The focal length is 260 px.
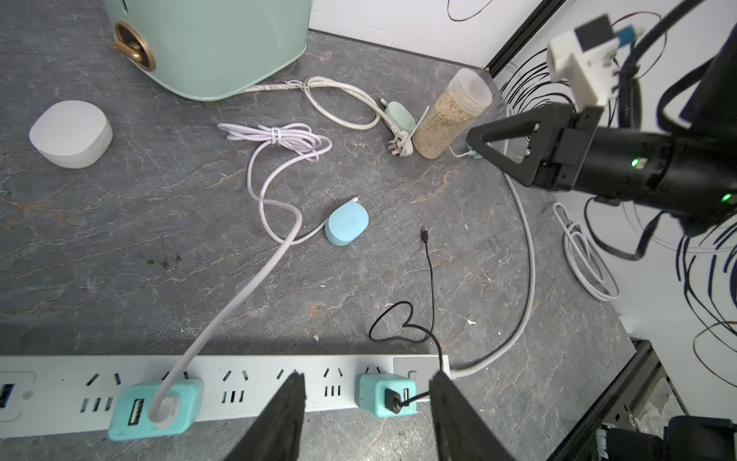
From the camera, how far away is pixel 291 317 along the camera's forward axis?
0.277 m

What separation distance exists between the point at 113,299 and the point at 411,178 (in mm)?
386

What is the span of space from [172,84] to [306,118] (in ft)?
0.521

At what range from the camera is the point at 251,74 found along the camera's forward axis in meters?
0.325

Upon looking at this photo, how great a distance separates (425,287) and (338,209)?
16.1 cm

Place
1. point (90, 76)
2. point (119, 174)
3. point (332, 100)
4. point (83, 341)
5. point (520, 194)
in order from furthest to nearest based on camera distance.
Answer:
1. point (520, 194)
2. point (332, 100)
3. point (90, 76)
4. point (119, 174)
5. point (83, 341)

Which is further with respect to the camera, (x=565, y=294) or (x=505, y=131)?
(x=565, y=294)

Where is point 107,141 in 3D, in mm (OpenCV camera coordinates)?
(-256, -84, 254)

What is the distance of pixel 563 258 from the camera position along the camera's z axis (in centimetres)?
53.9

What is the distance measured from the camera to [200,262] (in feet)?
0.850

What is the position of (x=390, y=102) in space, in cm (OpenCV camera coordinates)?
(4.0, -20.8, 44.1)

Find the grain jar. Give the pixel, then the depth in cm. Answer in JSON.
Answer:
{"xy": [450, 116], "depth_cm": 39.4}

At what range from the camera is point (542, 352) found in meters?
0.415

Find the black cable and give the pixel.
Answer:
(432, 276)

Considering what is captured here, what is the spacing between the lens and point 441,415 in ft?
0.263

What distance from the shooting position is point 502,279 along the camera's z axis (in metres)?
0.437

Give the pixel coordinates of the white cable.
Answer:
(250, 286)

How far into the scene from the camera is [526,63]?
68.3 cm

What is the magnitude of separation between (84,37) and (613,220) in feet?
3.066

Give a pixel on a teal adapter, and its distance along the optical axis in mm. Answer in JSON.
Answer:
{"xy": [380, 393], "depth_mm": 213}

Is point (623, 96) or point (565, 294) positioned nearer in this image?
point (623, 96)
